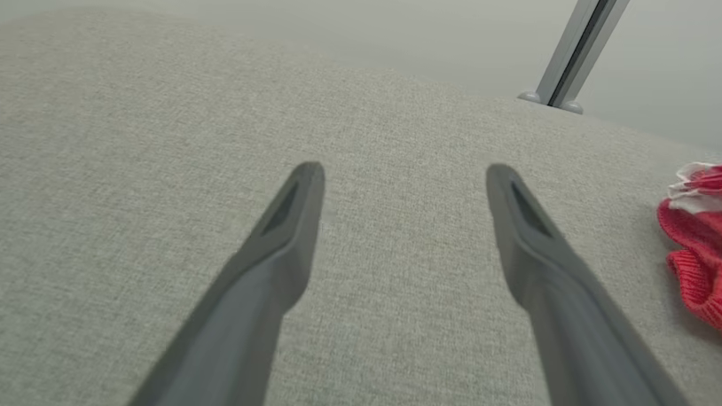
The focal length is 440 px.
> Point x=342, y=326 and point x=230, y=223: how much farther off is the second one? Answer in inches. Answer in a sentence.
Subtracting the depth of point x=342, y=326 from that of point x=230, y=223 gives 1.3 inches.
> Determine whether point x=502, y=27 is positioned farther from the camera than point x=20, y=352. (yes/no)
yes
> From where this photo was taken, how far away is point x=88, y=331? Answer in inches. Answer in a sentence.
The distance between the lens and point x=88, y=331 is 7.4 inches.
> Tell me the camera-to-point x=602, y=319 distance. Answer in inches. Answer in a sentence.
Along the camera's viewing axis, point x=602, y=319 is 2.5 inches out.
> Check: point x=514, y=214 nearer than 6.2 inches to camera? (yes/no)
yes
